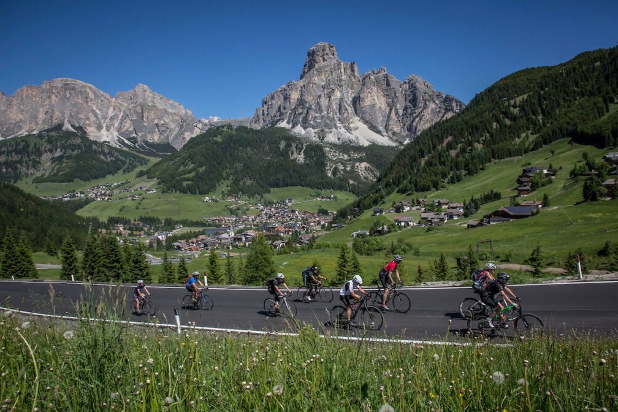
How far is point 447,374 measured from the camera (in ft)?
13.8

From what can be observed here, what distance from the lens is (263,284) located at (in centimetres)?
3208

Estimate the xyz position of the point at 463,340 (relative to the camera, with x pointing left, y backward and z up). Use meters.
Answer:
(-3.25, -7.52, -2.84)

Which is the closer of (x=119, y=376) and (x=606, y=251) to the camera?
(x=119, y=376)

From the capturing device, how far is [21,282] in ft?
137

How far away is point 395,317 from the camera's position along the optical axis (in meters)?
16.8

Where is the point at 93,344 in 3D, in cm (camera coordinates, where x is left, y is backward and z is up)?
(235, -392, -152)

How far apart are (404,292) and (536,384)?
19471 mm

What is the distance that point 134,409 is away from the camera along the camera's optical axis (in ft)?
11.2

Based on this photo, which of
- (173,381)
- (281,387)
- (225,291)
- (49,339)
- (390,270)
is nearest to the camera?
(281,387)

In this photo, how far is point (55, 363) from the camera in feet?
13.4

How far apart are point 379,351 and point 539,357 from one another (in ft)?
7.35

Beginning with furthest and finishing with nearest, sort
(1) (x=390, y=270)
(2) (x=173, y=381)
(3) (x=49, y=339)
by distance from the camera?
1. (1) (x=390, y=270)
2. (3) (x=49, y=339)
3. (2) (x=173, y=381)

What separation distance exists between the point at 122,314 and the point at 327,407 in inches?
105

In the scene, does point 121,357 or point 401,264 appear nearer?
point 121,357

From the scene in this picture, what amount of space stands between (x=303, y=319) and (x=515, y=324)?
8.72m

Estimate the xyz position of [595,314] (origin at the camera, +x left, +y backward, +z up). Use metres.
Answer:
(-11.86, -14.80, -4.50)

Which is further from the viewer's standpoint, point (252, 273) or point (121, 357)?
point (252, 273)

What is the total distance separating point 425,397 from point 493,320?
11147 mm

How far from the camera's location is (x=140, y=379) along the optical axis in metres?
3.77

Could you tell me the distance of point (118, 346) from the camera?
161 inches

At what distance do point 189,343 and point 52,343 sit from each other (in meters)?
1.69

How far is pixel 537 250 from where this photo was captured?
39300 mm
